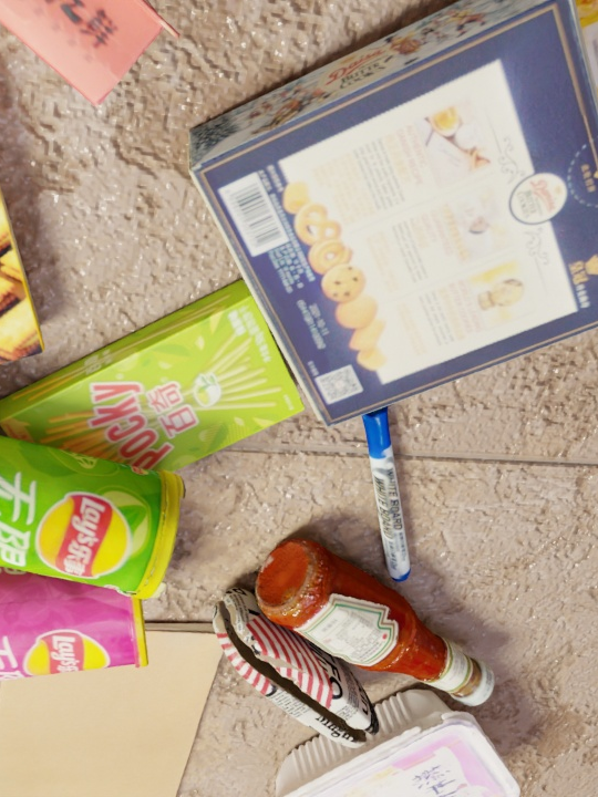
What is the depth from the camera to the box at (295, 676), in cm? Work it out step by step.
Edge pixels: (215, 607), (377, 731)
True span parallel to the image plane ≈ 13.9 cm
Apparent span = √((377 − 215)² + (731 − 607)²) = 204 px
Focal length ≈ 1020 px
Depth = focal length × true span / apparent span = 1020 × 13.9 / 204 = 69.5 cm
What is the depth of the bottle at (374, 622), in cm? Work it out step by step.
Edge pixels: (263, 563), (492, 694)
True span parallel to the image plane ≈ 17.9 cm
Apparent span = √((492 − 263)² + (694 − 563)²) = 264 px
Depth = focal length × true span / apparent span = 1020 × 17.9 / 264 = 69.2 cm
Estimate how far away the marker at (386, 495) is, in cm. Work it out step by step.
Edge pixels: (374, 411), (400, 582)
True span parallel to the image plane ≈ 11.1 cm
Apparent span = √((400 − 374)² + (582 − 411)²) = 173 px
Depth = focal length × true span / apparent span = 1020 × 11.1 / 173 = 65.4 cm
